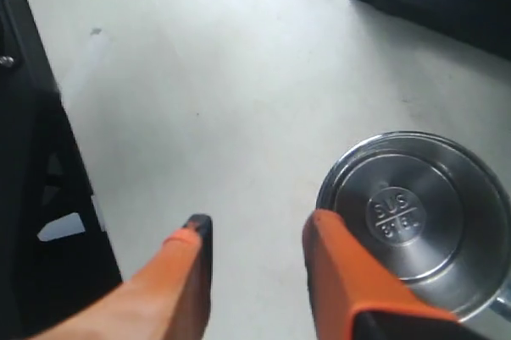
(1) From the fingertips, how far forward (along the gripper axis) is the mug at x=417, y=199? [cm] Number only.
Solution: 11.8
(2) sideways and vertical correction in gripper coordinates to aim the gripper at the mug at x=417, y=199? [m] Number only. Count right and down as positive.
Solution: [+0.093, +0.052]
